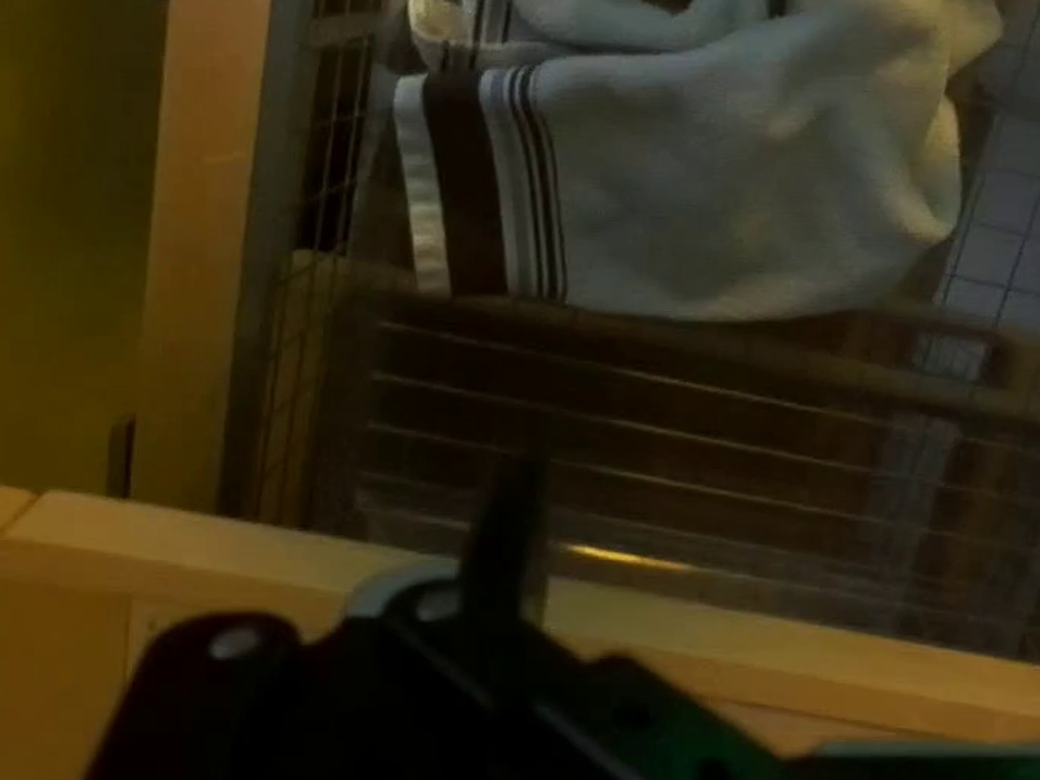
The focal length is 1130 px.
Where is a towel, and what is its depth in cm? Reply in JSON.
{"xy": [676, 162], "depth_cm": 55.7}
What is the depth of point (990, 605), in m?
0.75
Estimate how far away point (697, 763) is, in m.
0.09
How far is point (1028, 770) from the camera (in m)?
0.10
